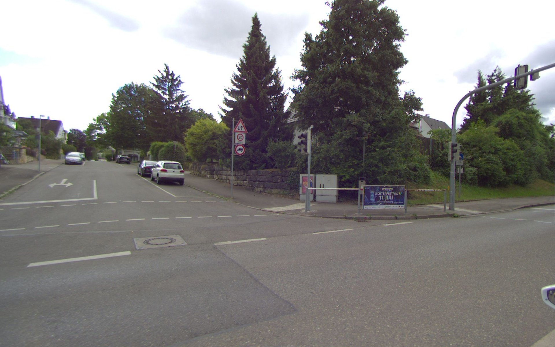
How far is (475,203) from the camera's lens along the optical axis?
51.0 ft

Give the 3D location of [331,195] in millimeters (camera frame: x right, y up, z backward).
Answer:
(2714, -981, -15015)

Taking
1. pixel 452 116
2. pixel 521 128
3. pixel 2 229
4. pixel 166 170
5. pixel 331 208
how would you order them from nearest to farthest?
pixel 2 229 < pixel 331 208 < pixel 452 116 < pixel 166 170 < pixel 521 128

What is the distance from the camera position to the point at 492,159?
21.8 metres

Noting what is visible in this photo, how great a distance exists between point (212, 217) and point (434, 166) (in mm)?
19837

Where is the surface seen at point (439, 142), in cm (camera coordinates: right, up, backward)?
(1337, 264, -2379)

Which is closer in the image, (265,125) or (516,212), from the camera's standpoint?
(516,212)

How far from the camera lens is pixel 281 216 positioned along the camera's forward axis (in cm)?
992

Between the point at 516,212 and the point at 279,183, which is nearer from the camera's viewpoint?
the point at 516,212

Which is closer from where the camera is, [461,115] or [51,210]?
[51,210]

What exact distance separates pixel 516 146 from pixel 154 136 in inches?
2195

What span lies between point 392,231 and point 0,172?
990 inches

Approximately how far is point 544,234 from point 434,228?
2.53m

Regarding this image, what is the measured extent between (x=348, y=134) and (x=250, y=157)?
8.16 m

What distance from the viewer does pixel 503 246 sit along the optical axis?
610 cm

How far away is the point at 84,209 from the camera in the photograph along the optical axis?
9.56m

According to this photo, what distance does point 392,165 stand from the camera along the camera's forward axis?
1467 cm

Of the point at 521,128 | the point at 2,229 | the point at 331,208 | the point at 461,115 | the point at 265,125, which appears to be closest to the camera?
the point at 2,229

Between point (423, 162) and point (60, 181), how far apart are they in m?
23.4

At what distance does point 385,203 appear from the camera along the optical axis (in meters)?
11.4

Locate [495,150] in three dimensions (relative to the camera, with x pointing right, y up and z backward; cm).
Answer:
(1717, 192, -2268)

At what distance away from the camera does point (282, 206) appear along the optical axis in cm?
1221

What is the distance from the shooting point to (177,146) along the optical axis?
132 ft
